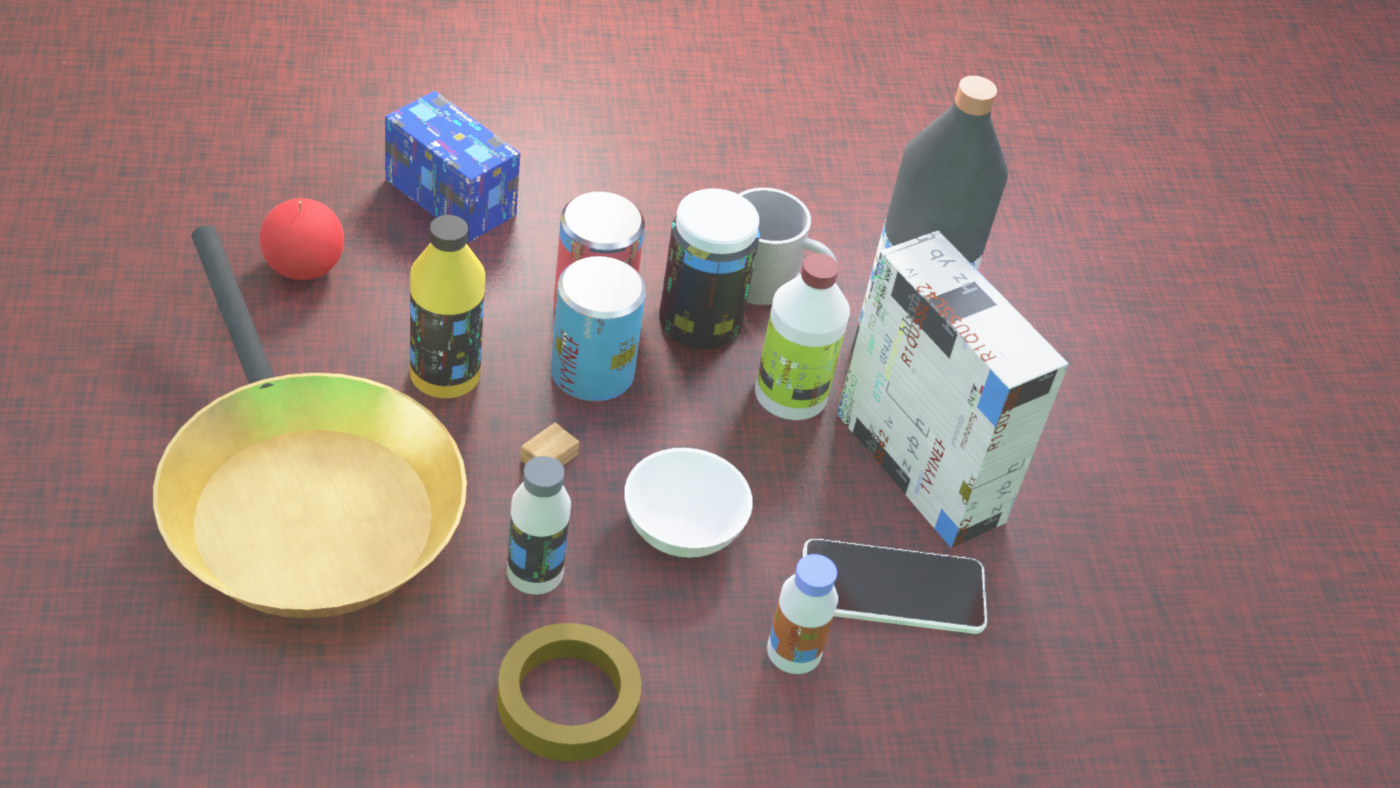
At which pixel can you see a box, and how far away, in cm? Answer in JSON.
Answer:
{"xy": [948, 387], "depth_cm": 141.2}

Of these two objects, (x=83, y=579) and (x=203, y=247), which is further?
(x=203, y=247)

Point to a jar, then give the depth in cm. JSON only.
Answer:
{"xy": [709, 268], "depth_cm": 153.0}

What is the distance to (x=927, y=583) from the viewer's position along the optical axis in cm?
144.8

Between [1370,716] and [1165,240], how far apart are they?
0.56 m

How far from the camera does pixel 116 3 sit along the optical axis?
1.85 m

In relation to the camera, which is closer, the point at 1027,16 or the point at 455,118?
the point at 455,118

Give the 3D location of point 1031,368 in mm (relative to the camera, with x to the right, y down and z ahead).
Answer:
(254, -20, 1361)

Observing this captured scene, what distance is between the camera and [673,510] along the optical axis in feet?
4.83

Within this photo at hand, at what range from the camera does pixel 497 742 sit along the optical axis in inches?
51.51

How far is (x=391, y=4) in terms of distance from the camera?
190.6 cm

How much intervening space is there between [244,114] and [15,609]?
0.61 metres

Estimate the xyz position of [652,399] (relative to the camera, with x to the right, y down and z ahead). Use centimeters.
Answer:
(-4.2, 0.5, 156.1)

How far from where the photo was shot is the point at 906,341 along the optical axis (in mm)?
1442

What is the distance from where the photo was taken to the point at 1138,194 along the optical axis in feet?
6.04

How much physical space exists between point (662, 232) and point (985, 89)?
0.41 meters

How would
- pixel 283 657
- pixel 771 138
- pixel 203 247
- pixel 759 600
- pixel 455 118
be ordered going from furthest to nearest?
pixel 771 138 > pixel 455 118 > pixel 203 247 > pixel 759 600 > pixel 283 657

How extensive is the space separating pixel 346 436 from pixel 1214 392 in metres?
0.79

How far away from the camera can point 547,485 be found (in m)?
1.32
